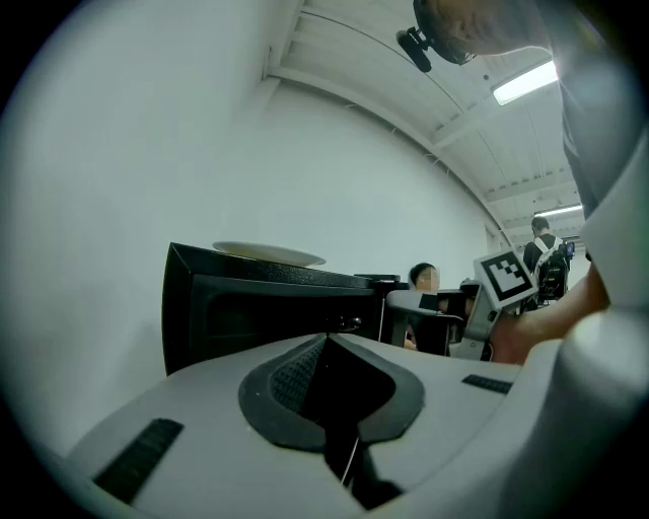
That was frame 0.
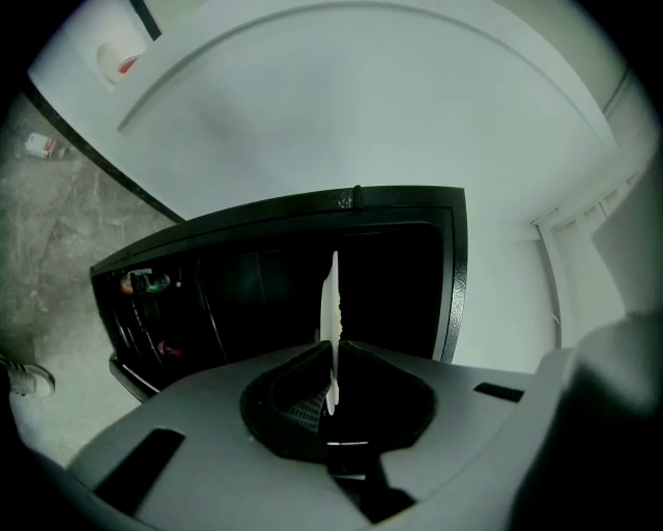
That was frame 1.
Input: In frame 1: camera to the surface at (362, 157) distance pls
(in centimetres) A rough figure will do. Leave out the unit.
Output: 47
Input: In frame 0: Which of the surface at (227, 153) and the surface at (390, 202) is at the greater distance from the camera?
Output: surface at (390, 202)
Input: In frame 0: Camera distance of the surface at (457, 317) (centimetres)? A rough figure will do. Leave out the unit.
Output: 14
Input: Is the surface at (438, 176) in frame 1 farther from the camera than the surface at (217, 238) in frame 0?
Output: No.
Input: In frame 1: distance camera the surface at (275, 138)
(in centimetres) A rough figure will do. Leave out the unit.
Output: 39
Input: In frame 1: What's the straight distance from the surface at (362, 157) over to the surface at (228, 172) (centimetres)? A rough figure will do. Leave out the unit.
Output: 48
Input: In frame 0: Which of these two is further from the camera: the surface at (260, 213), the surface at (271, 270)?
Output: surface at (260, 213)
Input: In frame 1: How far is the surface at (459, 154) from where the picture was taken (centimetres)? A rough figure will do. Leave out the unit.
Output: 41
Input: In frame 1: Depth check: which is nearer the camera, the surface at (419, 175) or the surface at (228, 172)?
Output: surface at (228, 172)
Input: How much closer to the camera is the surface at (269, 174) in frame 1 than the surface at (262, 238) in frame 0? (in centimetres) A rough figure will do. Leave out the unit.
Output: 34
